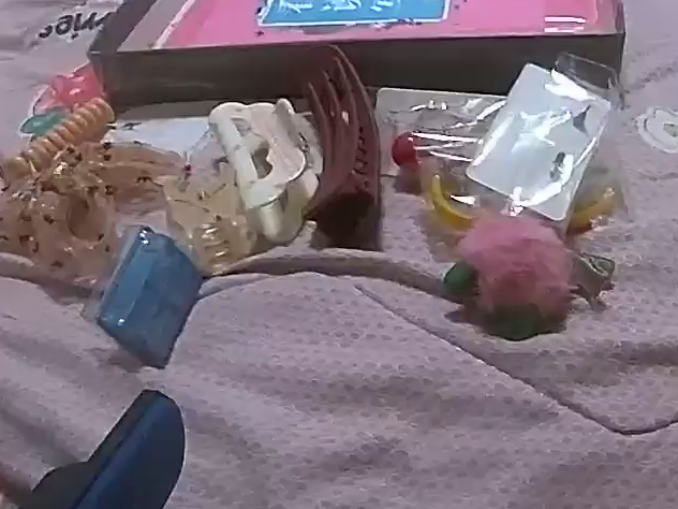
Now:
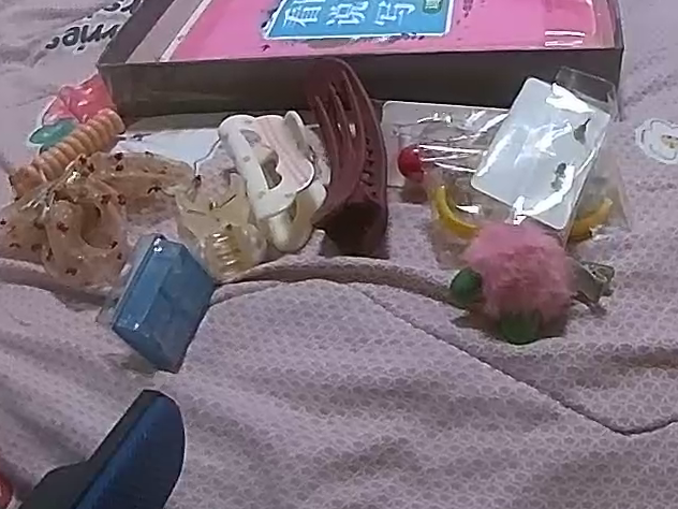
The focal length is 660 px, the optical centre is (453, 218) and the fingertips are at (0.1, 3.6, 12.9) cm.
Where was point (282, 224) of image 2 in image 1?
[273, 215]
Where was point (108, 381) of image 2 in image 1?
[95, 377]
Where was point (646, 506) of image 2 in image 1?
out of view
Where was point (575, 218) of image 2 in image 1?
[575, 209]
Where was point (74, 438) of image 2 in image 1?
[60, 435]
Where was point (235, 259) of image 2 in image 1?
[224, 251]
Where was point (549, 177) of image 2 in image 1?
[547, 166]
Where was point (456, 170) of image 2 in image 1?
[451, 159]
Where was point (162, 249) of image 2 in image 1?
[148, 241]
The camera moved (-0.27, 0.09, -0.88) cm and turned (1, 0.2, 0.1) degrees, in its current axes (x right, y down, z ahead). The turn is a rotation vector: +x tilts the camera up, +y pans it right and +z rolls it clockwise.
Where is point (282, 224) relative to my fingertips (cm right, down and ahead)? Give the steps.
Match in image 1: (273, 215)
Lens distortion: too large to triangulate
Depth ≈ 27.1 cm
Right of the camera ≈ -7.2 cm
Down from the camera ≈ 0.3 cm
From the fingertips = (right, down, depth) − fingertips = (-7.2, 0.3, 27.1) − (0.1, 3.6, 12.9) = (-7.3, -3.3, 14.2) cm
Between the fingers? no
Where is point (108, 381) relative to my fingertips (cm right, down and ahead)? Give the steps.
Match in image 1: (95, 377)
Lens distortion: too large to triangulate
Depth ≈ 22.7 cm
Right of the camera ≈ -13.5 cm
Down from the camera ≈ 6.4 cm
From the fingertips = (right, down, depth) − fingertips = (-13.5, 6.4, 22.7) − (0.1, 3.6, 12.9) = (-13.6, 2.8, 9.8) cm
Between the fingers? no
